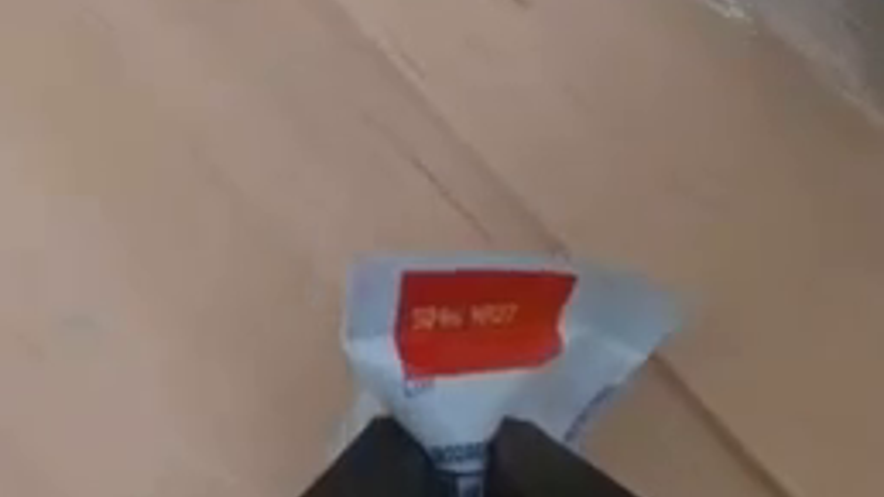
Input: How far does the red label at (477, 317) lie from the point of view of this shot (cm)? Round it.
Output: It's roughly 11 cm from the lens.
